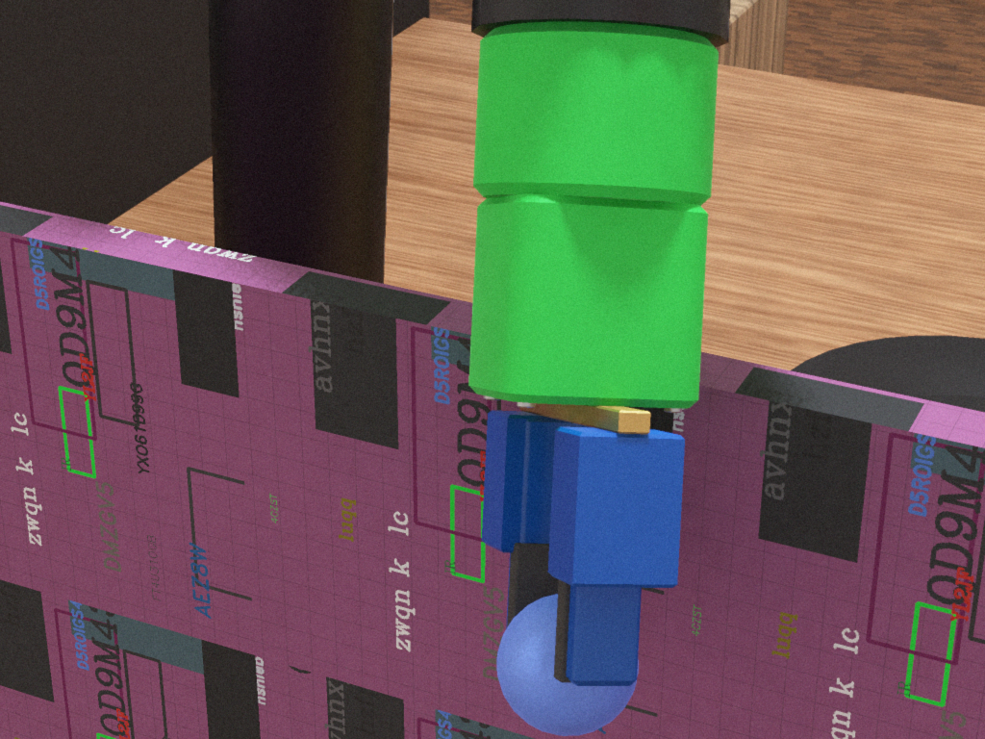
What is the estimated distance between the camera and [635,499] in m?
0.533

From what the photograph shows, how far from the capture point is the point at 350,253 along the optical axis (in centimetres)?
82.6

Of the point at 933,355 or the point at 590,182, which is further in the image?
the point at 933,355

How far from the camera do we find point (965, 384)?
1.277 meters

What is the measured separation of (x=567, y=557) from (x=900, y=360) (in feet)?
2.607

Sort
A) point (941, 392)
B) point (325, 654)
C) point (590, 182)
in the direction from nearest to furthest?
point (590, 182) → point (325, 654) → point (941, 392)

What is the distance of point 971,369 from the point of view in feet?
4.216

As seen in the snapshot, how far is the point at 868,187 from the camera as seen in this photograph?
5.134 feet

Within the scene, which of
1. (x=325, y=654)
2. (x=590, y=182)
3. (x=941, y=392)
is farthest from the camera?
(x=941, y=392)

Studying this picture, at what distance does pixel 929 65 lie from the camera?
4.037 metres

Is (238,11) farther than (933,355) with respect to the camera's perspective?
No

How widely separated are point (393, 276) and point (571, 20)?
88.8 cm

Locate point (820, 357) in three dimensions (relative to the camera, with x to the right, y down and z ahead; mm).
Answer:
(205, -8, 1283)

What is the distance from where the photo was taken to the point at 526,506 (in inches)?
23.41

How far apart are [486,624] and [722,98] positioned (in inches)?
43.92

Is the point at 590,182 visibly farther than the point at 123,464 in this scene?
No

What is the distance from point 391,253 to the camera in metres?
1.457

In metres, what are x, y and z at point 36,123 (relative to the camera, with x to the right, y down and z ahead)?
(-0.311, -0.167, 1.394)

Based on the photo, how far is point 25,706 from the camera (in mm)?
796

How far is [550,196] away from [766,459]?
4.44 inches

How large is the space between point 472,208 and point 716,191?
18.7cm

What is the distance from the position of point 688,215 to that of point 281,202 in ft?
0.935

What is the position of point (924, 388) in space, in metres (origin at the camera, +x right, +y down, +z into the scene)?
(0.269, 0.012, 1.274)
